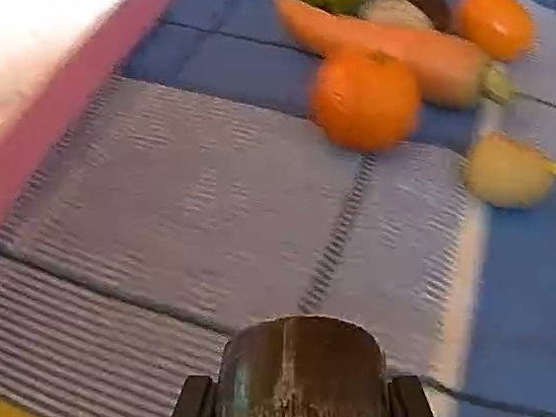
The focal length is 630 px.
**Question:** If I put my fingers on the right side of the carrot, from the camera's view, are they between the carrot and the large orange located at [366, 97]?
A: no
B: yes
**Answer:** A

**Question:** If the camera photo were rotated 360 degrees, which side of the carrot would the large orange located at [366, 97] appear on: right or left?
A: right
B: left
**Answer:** B

